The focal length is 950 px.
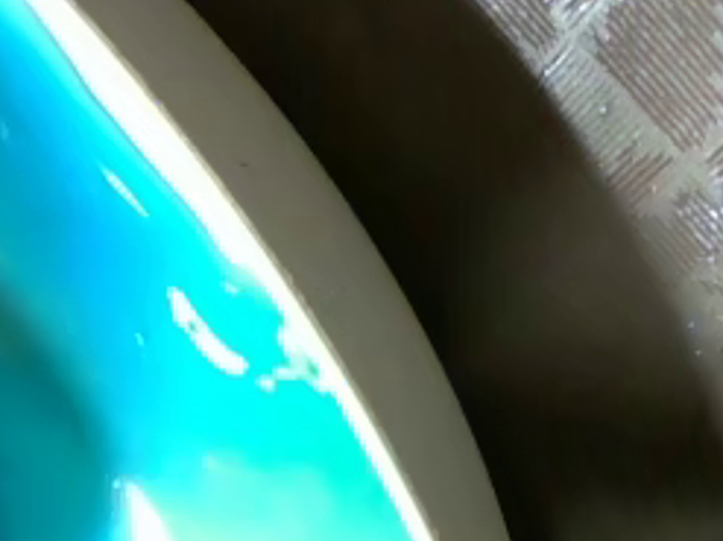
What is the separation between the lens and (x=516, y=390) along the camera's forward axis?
0.081 m

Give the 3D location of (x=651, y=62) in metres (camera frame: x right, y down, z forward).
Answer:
(0.020, -0.014, 0.064)

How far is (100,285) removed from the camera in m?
0.104

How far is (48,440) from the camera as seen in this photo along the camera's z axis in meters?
0.125

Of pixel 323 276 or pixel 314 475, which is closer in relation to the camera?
pixel 323 276

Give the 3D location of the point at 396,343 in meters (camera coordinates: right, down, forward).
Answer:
(0.003, 0.006, 0.076)

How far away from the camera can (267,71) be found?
0.274 ft

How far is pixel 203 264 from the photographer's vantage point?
0.092m

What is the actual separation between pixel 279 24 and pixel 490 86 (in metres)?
0.019

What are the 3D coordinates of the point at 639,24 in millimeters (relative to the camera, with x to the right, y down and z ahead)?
(19, -17, 63)

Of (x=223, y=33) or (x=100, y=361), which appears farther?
(x=100, y=361)

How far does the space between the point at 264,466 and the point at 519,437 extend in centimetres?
3.0

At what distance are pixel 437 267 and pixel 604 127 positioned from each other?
0.020 meters

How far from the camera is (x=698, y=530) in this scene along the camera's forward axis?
7.5 centimetres

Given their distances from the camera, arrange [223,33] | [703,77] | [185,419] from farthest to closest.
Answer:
1. [185,419]
2. [223,33]
3. [703,77]

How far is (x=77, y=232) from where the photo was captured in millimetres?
103

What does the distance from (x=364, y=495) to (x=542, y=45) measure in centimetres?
4.6

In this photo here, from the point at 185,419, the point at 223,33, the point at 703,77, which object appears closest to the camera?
the point at 703,77

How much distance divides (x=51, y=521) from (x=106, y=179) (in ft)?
0.191

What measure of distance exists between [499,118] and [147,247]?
40 millimetres

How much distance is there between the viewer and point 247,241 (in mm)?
72

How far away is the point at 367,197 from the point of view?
0.082 m
